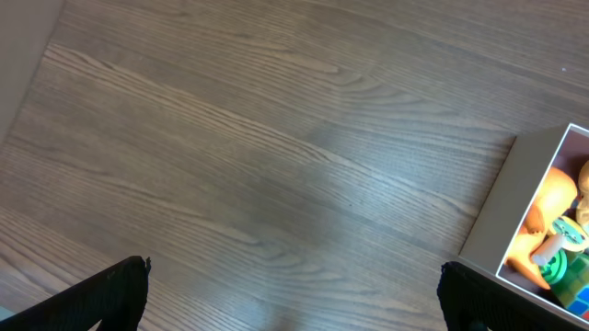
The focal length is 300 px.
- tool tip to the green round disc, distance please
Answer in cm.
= 41.7
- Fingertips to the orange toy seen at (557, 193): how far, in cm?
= 40.6
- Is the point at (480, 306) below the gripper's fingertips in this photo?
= yes
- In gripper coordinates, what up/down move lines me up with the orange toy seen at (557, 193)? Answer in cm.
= 11.2 down
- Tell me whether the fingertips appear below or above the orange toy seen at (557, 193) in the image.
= below
